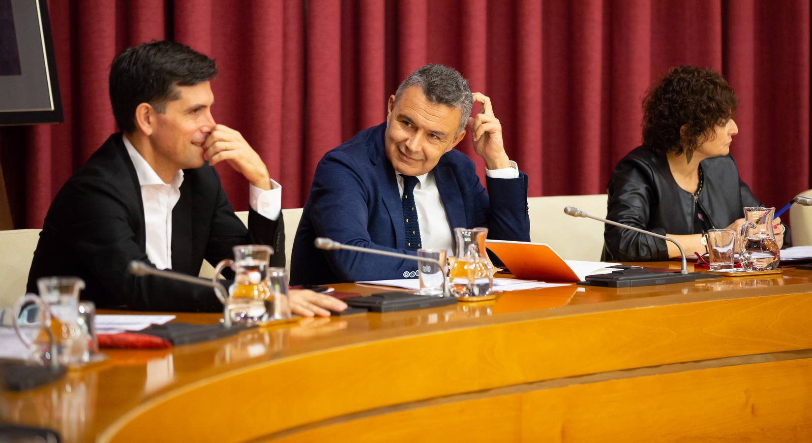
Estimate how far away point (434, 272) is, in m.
4.41
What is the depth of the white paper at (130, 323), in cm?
402.4
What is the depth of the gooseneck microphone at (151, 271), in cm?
400.3
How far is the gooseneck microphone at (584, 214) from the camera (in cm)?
464.1
